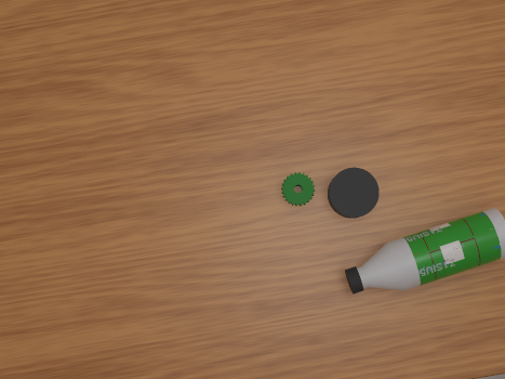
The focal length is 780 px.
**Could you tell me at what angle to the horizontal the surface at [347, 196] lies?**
0 deg

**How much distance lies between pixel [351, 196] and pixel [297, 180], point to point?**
68 mm

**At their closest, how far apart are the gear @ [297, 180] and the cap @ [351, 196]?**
16 mm

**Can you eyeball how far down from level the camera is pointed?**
85 deg

